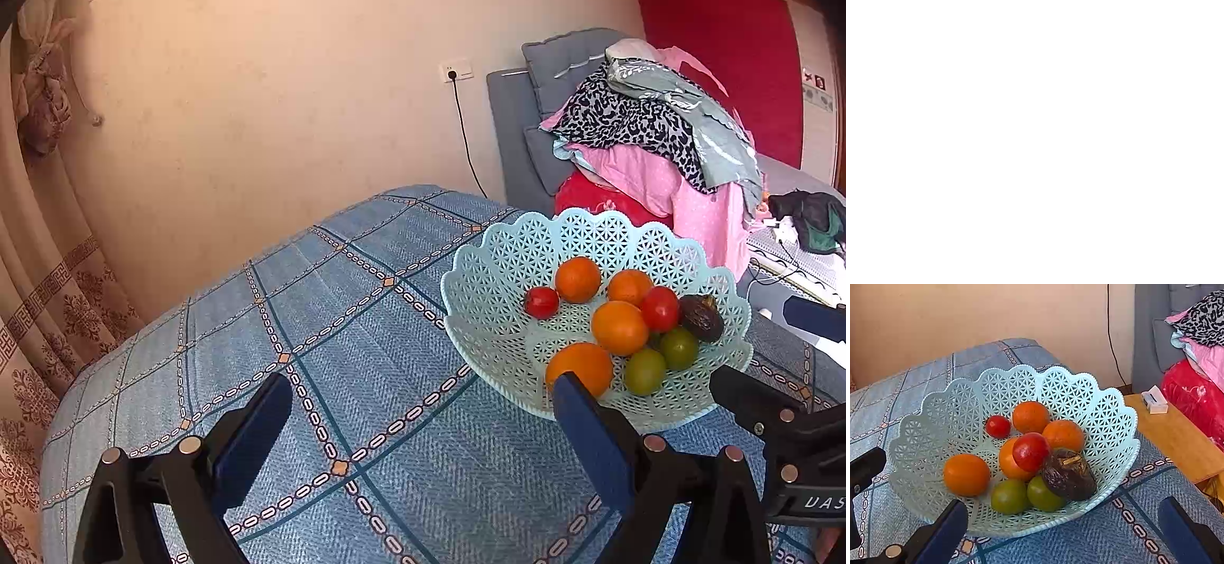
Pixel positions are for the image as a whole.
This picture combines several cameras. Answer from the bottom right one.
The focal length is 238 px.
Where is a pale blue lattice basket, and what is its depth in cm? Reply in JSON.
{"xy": [938, 425], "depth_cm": 22.7}
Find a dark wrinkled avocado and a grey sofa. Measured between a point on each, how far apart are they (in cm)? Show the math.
Dark wrinkled avocado: at (1070, 474), depth ≈ 14.6 cm
Grey sofa: at (1158, 314), depth ≈ 125.5 cm
Gap in the image plane ≈ 96.3 cm
Depth gap = 125.5 - 14.6 = 110.9 cm
Distance = sqrt(gap in the image plane^2 + depth gap^2) = sqrt(96.3^2 + 110.9^2) = 146.9 cm
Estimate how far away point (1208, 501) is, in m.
0.180
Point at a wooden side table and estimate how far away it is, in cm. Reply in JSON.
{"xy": [1177, 437], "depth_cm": 90.9}
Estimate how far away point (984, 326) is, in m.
1.086
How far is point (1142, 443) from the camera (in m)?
0.242
